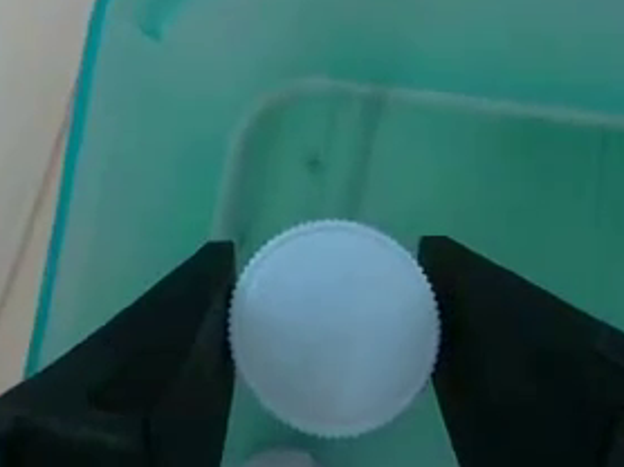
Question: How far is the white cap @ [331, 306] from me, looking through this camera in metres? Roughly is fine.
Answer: 0.09 m

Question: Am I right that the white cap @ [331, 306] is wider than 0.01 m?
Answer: yes

